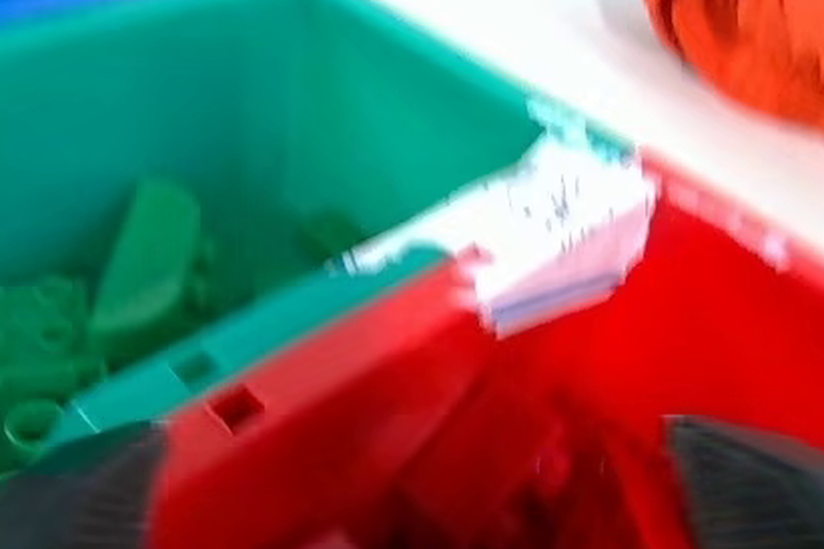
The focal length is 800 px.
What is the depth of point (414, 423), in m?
0.157
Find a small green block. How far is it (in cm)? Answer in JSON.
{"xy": [155, 287], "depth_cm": 19.7}
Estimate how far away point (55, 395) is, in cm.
18.5
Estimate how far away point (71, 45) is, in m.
0.189
